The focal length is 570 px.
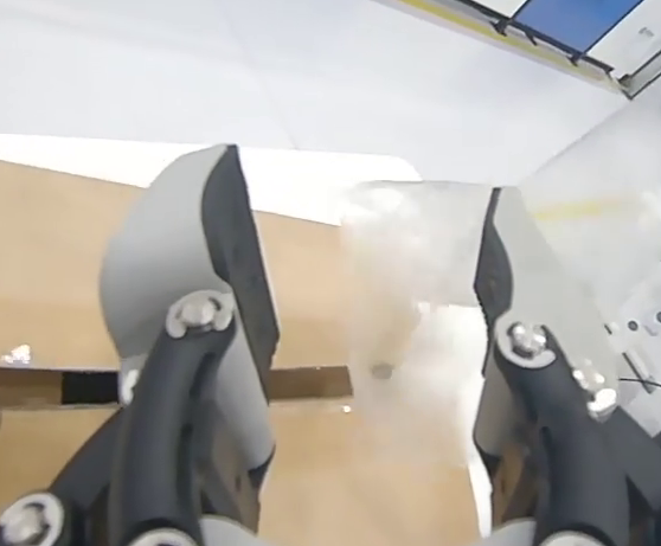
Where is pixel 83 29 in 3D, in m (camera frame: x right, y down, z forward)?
(-0.662, -0.649, 1.468)

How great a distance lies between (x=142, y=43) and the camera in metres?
1.586

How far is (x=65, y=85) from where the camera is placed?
4.393 ft

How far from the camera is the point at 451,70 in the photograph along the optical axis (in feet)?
9.506

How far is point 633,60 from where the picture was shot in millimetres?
5219

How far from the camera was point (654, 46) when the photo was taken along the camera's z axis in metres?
5.142

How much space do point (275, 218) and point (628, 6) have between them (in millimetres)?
5166

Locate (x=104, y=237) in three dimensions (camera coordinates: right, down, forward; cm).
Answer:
(-10.2, -1.6, 26.1)

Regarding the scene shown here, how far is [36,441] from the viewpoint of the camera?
19.4 centimetres

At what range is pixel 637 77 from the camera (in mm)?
5574

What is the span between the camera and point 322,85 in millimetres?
2054

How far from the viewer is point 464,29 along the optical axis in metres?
3.383

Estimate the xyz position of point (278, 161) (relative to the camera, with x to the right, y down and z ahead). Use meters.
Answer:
(-0.056, -0.125, 0.629)
